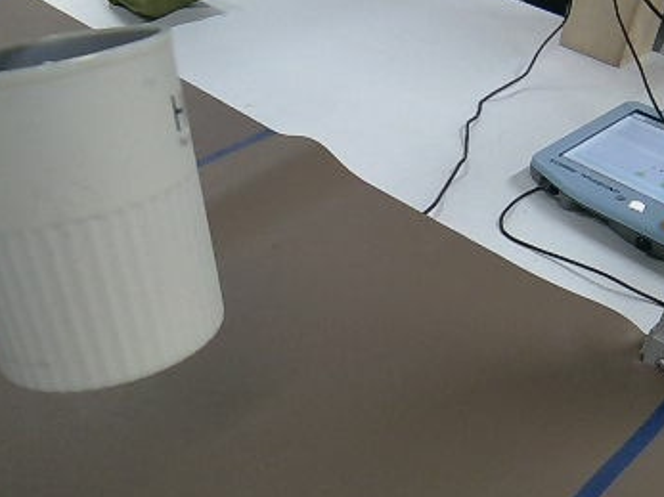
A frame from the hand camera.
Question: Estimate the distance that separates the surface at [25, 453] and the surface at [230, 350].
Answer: 138 millimeters

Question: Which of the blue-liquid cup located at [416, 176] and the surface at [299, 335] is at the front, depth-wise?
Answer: Not visible

